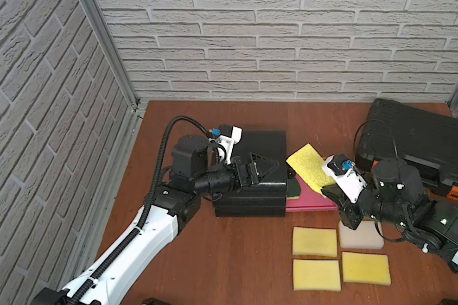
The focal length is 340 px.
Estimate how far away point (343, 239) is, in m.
0.891
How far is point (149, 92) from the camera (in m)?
1.249
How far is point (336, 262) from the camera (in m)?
0.854
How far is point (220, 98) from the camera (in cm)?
126.7
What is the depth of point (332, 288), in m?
0.811
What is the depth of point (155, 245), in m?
0.524
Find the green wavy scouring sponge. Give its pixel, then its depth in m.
(293, 192), 0.961 m
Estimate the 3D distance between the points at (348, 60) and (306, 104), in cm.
22.0
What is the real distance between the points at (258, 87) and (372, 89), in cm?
41.6
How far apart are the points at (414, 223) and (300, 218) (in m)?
0.448
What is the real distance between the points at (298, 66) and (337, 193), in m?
0.612
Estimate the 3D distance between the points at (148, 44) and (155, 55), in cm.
4.9
